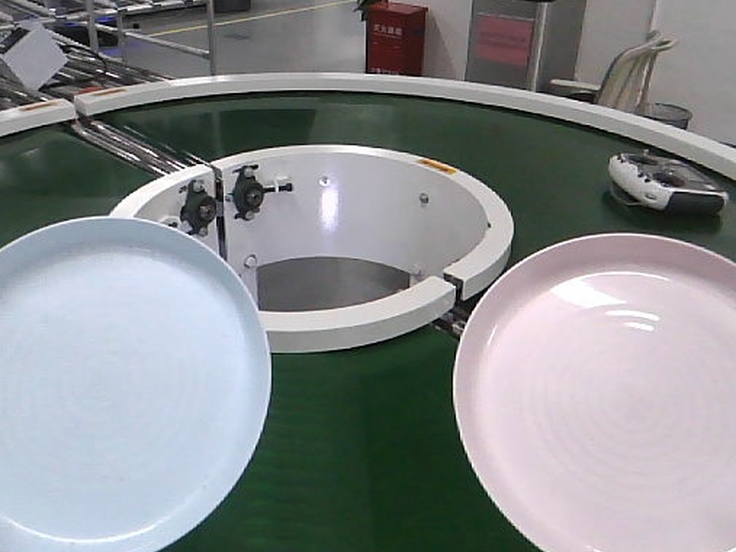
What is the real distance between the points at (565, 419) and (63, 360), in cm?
28.8
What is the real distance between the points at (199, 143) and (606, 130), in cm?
88.2
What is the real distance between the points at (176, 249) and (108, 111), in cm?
134.6
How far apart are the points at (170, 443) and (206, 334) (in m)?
0.065
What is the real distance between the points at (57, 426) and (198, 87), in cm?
146.8
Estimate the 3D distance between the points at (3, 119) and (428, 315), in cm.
110.7
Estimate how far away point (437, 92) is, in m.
1.775
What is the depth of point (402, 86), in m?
1.817
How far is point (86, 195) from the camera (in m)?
1.277
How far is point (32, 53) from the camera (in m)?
2.018
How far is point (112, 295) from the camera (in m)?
0.427
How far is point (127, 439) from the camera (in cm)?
39.4
